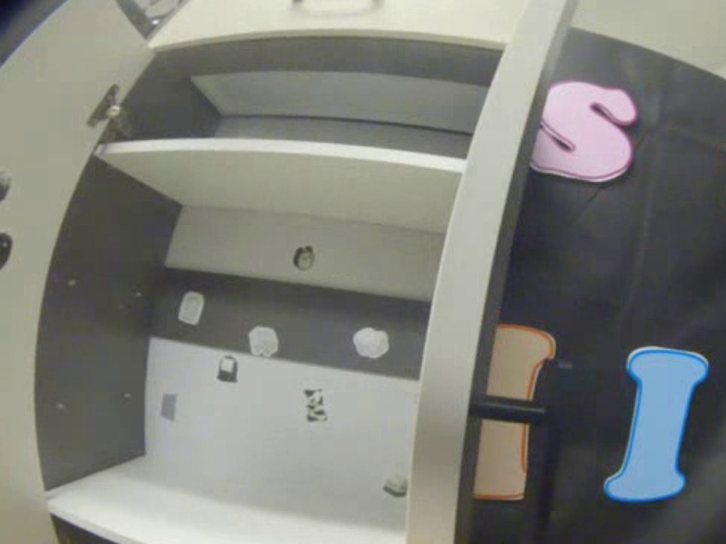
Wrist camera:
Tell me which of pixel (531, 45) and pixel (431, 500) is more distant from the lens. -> pixel (531, 45)
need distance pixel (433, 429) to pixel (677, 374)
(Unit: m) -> 0.734
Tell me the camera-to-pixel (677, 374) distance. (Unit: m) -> 0.650
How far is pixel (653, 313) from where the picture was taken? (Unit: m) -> 0.677
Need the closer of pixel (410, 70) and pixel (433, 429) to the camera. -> pixel (433, 429)
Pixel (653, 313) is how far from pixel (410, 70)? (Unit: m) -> 0.583
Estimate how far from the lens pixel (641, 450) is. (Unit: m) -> 0.637
